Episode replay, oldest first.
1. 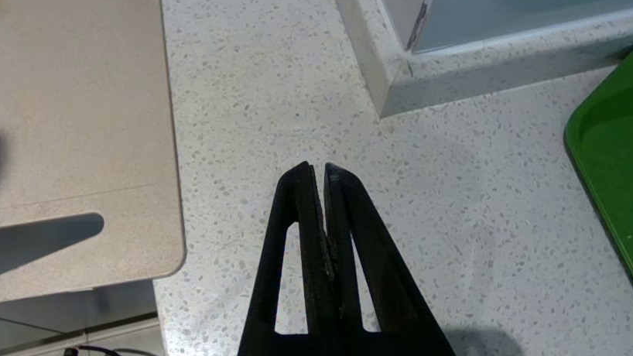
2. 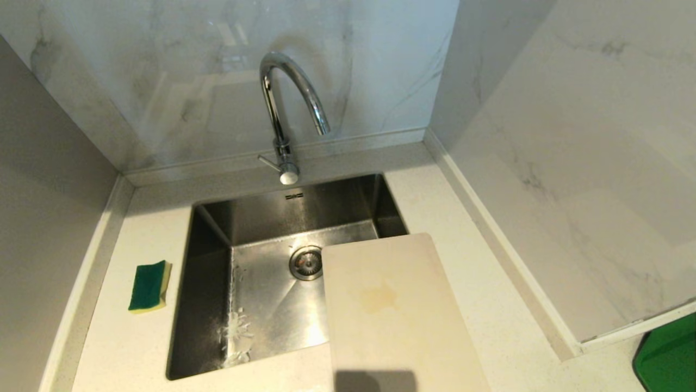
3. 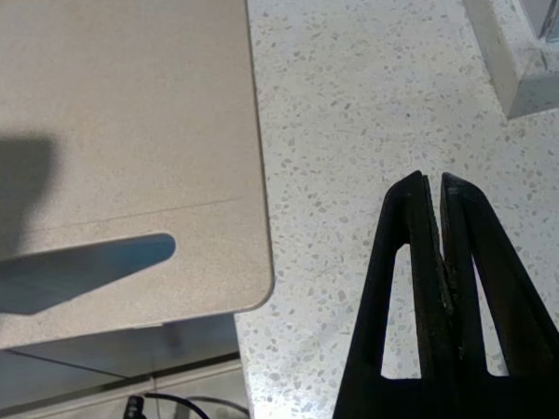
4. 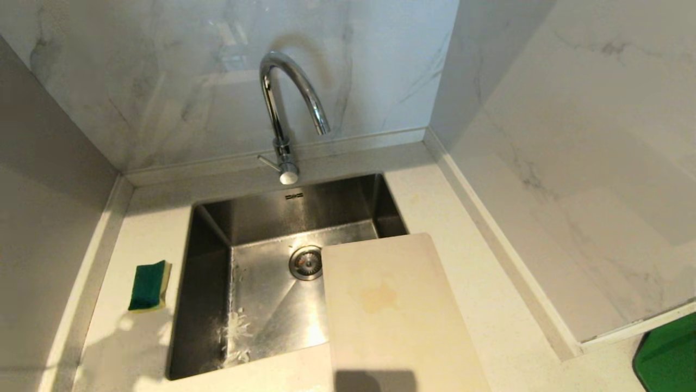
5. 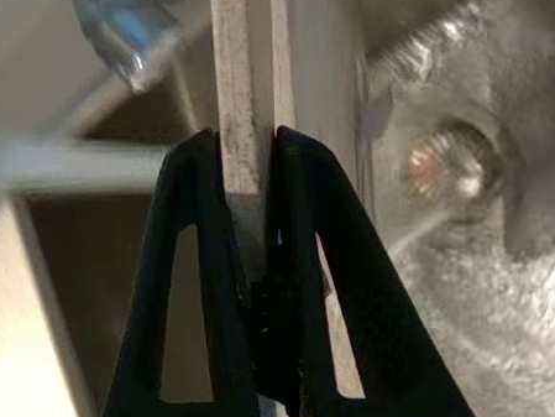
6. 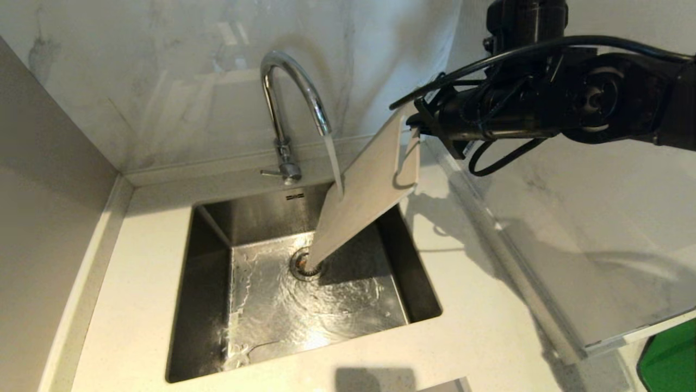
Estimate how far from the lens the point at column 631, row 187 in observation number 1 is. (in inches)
About 14.8 inches
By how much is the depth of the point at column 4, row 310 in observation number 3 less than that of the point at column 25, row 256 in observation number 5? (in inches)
13.9 inches
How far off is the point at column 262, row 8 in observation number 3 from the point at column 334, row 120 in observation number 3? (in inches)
About 3.9 inches
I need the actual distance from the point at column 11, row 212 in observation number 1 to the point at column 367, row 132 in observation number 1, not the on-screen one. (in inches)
About 10.4 inches
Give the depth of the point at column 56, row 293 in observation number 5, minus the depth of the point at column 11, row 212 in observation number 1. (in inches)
15.5 inches
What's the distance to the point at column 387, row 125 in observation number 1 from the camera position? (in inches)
About 15.0 inches
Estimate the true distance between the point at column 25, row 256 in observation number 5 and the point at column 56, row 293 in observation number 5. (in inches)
About 1.8 inches
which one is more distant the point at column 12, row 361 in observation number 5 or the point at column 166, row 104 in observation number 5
The point at column 12, row 361 in observation number 5
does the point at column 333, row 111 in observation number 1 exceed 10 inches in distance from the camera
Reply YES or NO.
YES
